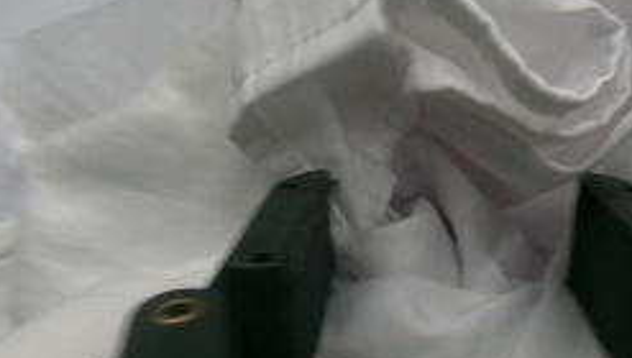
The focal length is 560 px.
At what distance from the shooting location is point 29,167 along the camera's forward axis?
194 mm

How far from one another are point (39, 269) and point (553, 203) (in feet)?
0.442

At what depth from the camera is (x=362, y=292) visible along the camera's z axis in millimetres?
112

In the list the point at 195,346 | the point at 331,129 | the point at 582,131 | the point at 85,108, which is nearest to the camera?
the point at 195,346

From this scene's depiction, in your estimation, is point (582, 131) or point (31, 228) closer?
point (582, 131)

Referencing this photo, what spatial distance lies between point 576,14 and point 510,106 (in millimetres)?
21

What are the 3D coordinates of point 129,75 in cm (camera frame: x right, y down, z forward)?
(-7.2, -4.1, 23.3)

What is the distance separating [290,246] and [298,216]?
0.040 feet

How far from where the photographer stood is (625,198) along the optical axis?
0.283ft

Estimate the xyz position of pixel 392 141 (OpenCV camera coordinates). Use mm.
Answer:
(17, -8, 118)

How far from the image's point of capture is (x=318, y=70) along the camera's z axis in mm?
106

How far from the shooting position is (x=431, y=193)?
0.123m

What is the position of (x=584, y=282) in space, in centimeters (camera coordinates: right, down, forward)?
(4.6, 1.8, 9.0)

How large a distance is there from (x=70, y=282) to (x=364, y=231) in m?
0.084

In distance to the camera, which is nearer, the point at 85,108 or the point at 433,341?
the point at 433,341

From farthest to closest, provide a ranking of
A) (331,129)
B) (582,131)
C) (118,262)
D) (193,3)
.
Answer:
(193,3)
(118,262)
(331,129)
(582,131)

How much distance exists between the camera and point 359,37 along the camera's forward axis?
0.100m

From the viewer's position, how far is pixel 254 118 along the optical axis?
0.391ft

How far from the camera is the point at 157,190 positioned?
0.181 metres

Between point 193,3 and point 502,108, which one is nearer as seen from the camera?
point 502,108

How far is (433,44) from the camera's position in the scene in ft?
0.340

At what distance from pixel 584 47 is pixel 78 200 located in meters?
0.152

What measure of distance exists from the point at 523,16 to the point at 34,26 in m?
0.234
